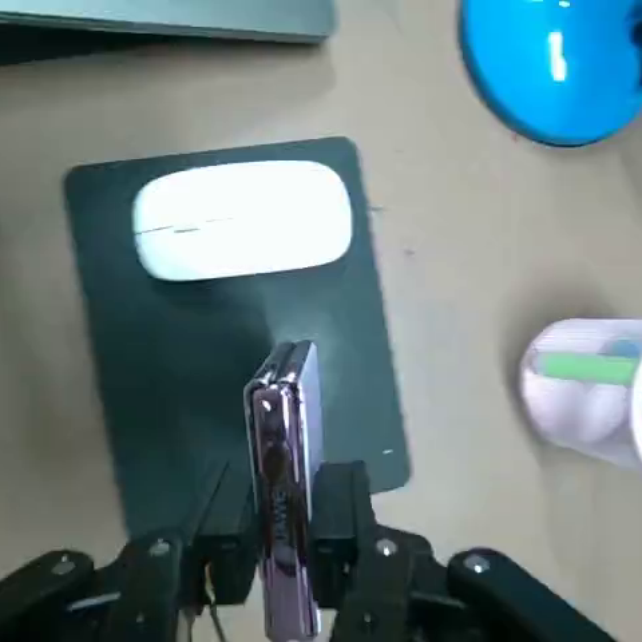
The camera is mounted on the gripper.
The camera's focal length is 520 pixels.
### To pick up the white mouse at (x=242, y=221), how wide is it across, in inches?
2.2 inches

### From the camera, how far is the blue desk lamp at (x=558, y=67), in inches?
12.5 inches

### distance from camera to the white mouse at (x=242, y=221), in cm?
26.3 centimeters

